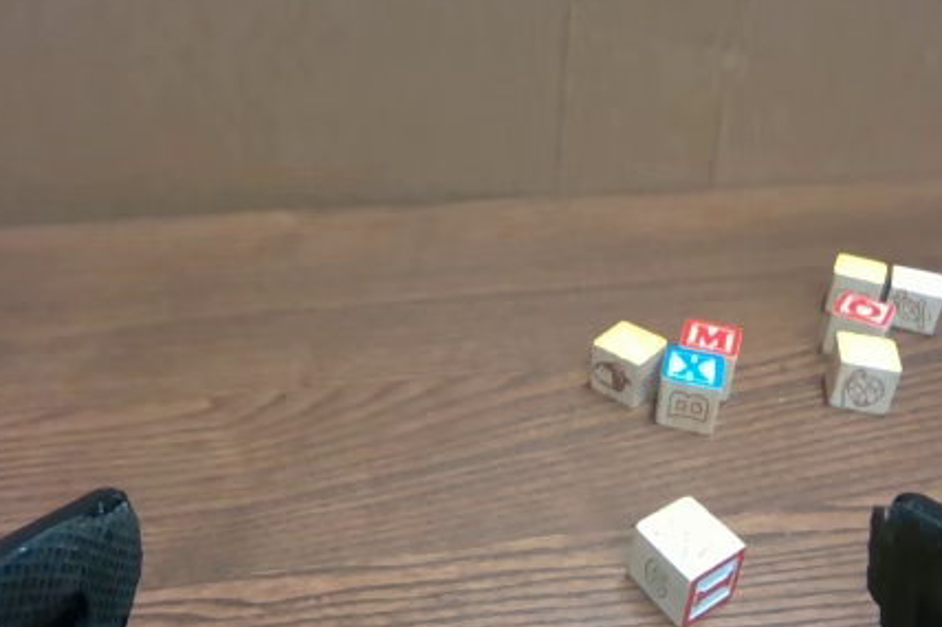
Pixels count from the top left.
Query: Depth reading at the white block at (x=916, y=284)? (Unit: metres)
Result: 0.445
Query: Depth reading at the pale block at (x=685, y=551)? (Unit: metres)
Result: 0.267
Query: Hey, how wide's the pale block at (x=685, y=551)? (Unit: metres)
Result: 0.044
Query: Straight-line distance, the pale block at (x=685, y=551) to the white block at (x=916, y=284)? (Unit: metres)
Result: 0.278
